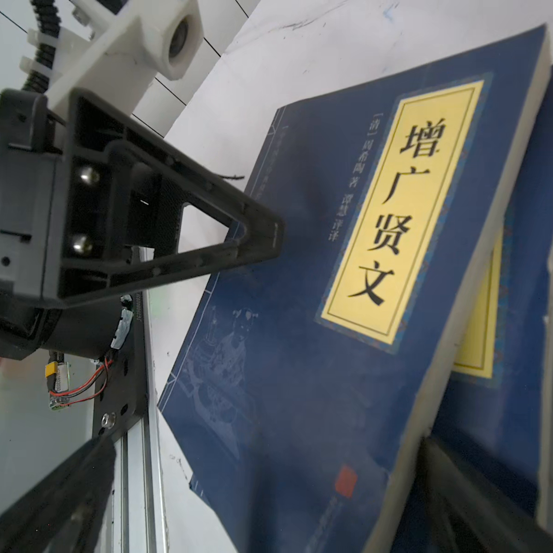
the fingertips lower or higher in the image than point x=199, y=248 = lower
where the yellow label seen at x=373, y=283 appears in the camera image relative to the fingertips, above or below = above
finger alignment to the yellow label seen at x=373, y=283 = 3.8 cm to the right and 3.6 cm up
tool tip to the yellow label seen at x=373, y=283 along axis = 3.6 cm
